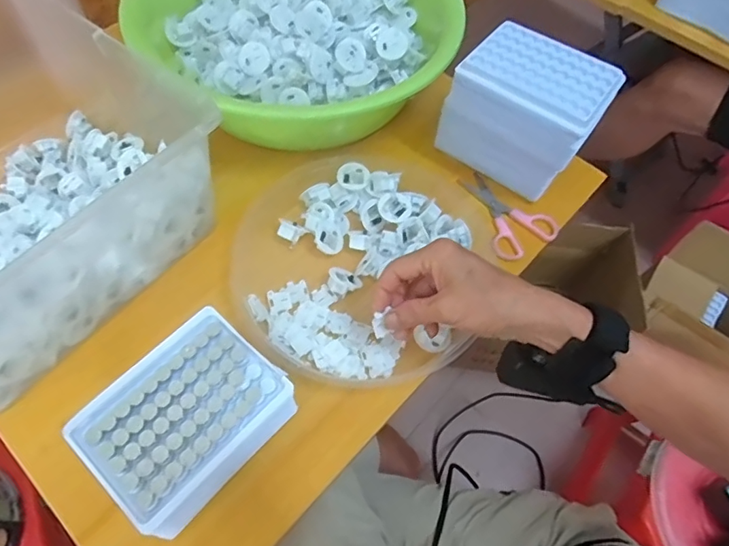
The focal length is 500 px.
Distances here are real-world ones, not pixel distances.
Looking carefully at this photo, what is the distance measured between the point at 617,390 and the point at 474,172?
282 mm

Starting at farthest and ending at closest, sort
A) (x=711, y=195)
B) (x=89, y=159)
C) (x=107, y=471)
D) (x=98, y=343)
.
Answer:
(x=711, y=195) > (x=89, y=159) > (x=98, y=343) > (x=107, y=471)

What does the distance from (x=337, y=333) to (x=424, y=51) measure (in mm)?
337

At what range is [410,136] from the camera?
56.1 centimetres

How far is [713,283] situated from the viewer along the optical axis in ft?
2.958

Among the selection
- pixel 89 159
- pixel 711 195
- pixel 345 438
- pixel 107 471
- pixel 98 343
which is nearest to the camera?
pixel 107 471

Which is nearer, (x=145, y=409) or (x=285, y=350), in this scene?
(x=145, y=409)

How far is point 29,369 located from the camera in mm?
398

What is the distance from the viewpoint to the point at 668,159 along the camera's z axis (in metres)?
1.266

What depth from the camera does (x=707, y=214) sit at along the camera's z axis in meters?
0.967

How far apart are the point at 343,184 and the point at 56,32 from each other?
0.321 meters

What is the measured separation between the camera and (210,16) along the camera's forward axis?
0.541 m

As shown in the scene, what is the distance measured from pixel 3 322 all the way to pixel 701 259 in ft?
3.319

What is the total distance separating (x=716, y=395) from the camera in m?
0.320

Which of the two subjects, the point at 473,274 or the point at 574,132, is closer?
the point at 473,274

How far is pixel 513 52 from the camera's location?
1.506 feet

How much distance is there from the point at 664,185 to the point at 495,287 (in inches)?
38.64

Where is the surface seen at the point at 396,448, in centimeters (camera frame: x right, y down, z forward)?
(4.9, 26.5, 75.2)

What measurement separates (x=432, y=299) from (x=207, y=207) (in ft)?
0.758

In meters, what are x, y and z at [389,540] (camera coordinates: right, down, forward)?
(0.022, 0.236, 0.438)

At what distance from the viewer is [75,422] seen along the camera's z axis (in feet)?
1.129

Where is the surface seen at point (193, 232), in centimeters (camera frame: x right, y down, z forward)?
(-16.0, -3.8, 46.8)

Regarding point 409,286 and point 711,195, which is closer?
point 409,286
